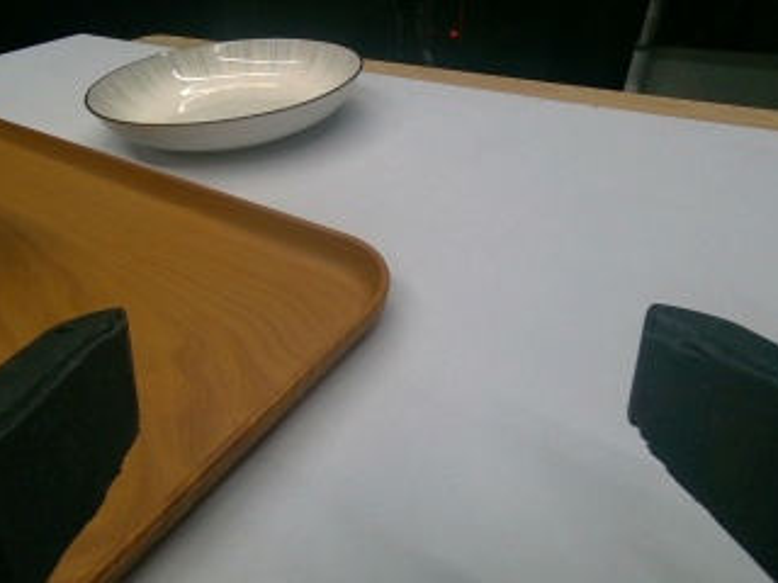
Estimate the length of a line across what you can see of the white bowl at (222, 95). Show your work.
True span ≈ 16.2 cm
Edge pixels: (94, 112), (352, 79)
Apparent span = √((352 − 94)² + (112 − 79)²) = 260 px
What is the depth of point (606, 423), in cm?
15.2
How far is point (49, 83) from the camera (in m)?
0.451
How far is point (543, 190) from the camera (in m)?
0.262
